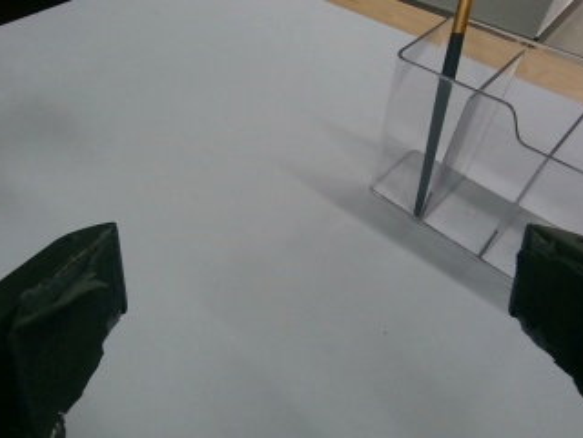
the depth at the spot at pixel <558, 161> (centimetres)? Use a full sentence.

The distance from the camera to the spot at pixel <558, 161> comes out to 17.7 centimeters.

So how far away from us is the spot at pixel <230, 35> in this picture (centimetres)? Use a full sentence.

The z-distance from the camera to the spot at pixel <230, 35> is 41.5 centimeters.

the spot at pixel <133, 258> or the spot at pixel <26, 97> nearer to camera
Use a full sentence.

Between the spot at pixel <133, 258> and the spot at pixel <26, 97>, the one more in the foreground is the spot at pixel <133, 258>.

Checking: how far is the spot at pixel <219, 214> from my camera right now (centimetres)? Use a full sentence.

In camera coordinates, the spot at pixel <219, 214> has a depth of 26.8 centimeters.

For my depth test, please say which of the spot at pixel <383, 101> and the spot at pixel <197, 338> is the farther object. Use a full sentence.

Comparing the spot at pixel <383, 101> with the spot at pixel <197, 338>, the object at greater depth is the spot at pixel <383, 101>.

